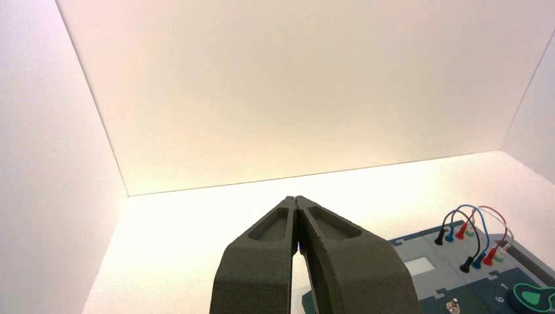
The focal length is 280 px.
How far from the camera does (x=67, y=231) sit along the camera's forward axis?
469 mm

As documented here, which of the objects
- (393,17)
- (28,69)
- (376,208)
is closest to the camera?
(28,69)

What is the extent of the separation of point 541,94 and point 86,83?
3.568 feet

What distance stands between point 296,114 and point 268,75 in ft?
0.392

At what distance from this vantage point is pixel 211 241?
0.607 metres

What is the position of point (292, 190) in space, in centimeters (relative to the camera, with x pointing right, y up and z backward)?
(4.3, -8.5, -74.3)

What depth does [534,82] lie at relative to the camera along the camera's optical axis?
0.745 meters

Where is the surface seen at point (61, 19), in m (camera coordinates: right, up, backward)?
(-0.386, 0.249, -0.504)

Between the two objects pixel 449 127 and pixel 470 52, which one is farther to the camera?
pixel 449 127

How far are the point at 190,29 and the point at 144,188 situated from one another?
0.416 meters

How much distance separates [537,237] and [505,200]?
116 mm

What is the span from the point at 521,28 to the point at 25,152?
40.22 inches

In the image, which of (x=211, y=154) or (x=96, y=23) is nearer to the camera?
(x=96, y=23)

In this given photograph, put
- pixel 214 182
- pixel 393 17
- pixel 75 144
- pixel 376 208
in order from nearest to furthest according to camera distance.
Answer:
pixel 75 144 → pixel 393 17 → pixel 376 208 → pixel 214 182

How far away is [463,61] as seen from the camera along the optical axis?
2.264 ft

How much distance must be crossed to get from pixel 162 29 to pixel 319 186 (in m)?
0.510

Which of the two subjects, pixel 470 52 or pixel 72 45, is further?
pixel 470 52

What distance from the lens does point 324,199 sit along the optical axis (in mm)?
707

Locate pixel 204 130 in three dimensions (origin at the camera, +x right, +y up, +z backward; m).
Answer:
(-0.171, 0.064, -0.672)

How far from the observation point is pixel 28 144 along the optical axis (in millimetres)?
399

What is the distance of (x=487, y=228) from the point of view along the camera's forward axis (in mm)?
610

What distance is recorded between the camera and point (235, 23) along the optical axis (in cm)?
56.1

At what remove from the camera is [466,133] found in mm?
812
